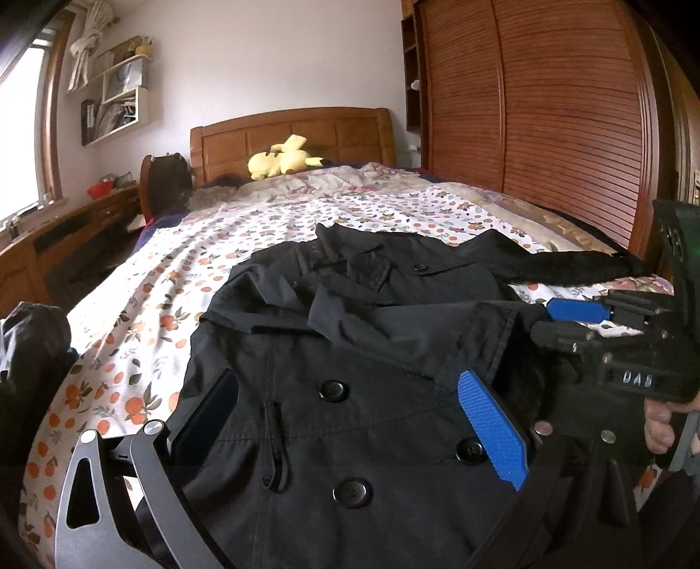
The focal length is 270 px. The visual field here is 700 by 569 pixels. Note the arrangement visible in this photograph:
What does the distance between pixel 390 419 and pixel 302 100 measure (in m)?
2.086

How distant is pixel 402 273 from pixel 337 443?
0.314m

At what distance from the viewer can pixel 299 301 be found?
1.151 feet

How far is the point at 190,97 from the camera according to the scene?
1320mm

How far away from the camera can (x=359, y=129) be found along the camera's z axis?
1711 millimetres

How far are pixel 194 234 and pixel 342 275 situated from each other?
567 mm

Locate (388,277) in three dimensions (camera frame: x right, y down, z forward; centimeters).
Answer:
(6.4, -2.8, 43.8)

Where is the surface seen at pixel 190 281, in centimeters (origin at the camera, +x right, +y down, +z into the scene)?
(-31.7, -2.6, 47.5)

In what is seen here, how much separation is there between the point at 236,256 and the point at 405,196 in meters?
0.726

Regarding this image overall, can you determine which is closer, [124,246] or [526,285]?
[526,285]

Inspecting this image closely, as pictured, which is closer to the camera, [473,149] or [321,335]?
[321,335]

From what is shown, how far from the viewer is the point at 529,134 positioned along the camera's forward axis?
0.754 m

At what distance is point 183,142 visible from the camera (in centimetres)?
147.9

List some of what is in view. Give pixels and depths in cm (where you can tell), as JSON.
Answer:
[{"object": "yellow plush toy", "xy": [285, 160], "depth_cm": 150.4}, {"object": "black double-breasted coat", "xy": [350, 333], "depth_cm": 27.1}, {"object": "wooden headboard", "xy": [298, 131], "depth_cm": 161.5}, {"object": "slatted wooden wardrobe", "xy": [547, 110]}]

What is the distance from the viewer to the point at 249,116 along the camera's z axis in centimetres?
150.2

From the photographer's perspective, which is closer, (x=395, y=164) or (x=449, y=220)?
(x=449, y=220)

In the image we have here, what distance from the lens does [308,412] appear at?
0.214 m

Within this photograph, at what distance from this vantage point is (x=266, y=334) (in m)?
0.313
